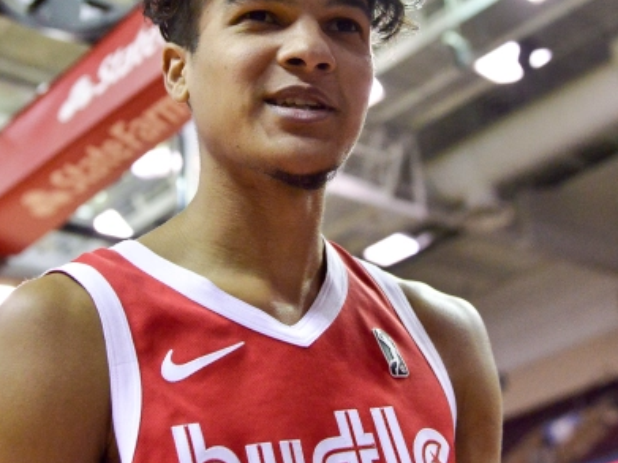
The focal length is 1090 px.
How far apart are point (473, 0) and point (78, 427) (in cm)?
819

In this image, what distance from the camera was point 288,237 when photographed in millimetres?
1531

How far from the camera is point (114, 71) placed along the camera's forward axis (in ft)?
13.0

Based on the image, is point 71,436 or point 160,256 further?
point 160,256

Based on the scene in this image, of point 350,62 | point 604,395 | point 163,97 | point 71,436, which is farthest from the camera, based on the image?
point 604,395

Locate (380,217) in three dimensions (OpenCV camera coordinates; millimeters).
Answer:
(753, -151, 11526)

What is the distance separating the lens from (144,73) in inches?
150

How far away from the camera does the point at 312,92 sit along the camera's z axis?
141cm

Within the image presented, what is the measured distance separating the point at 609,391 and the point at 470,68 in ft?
18.4

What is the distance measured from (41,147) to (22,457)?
3334mm

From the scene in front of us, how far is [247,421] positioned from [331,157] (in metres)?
0.36

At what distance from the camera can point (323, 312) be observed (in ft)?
4.93

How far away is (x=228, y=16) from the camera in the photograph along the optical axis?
1.47 metres

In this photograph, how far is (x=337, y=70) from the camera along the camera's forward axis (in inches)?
56.9

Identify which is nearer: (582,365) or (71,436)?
(71,436)

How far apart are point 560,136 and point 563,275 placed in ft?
14.4

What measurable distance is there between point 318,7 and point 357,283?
42 cm

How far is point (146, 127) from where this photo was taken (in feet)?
13.2

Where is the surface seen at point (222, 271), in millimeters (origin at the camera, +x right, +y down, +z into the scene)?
(-118, 53, 1494)

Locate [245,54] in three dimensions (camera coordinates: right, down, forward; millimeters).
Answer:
(-83, -232, 1423)

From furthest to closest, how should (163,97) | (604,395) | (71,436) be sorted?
(604,395)
(163,97)
(71,436)

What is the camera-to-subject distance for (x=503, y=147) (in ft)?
35.6

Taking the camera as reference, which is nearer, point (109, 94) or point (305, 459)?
point (305, 459)
